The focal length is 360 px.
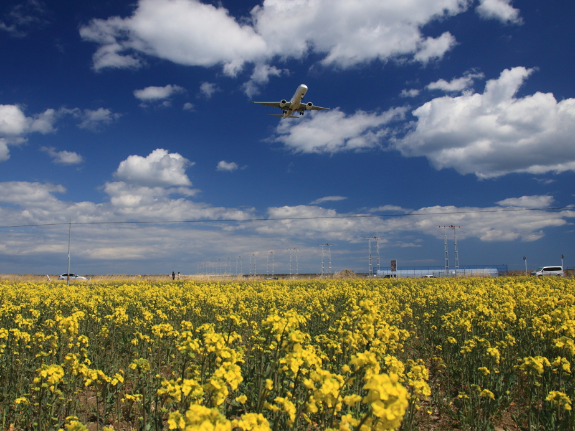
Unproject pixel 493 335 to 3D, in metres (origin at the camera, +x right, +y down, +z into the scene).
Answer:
(4.74, 2.77, 8.33)

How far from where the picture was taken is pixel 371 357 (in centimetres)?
278

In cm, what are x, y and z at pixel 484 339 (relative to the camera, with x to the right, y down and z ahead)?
(362, 229, 666)

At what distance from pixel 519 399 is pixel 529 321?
4.17 metres

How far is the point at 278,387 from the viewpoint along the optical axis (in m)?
4.06

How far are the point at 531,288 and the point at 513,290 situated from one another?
952 mm

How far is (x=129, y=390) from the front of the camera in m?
6.14

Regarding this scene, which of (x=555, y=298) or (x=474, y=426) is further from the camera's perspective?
(x=555, y=298)

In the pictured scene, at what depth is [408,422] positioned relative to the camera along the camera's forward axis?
4.18 m

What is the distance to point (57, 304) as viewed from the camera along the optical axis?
36.5 ft

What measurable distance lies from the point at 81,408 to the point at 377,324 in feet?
15.8

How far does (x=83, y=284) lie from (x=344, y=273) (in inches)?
2064

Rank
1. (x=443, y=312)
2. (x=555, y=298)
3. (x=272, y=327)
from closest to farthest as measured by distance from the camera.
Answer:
(x=272, y=327)
(x=555, y=298)
(x=443, y=312)

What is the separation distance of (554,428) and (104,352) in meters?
7.82

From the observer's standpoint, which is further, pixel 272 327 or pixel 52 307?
pixel 52 307

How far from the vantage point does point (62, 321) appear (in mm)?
5325

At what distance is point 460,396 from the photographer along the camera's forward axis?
5.49 metres

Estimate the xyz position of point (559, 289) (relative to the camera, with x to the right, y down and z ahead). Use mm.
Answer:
(10416, 2874, 13887)

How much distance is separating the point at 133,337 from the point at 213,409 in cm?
760

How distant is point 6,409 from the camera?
5241 mm

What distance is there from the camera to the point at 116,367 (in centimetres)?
658

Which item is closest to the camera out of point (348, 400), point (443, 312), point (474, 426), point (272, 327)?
point (348, 400)

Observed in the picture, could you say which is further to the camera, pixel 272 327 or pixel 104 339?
pixel 104 339
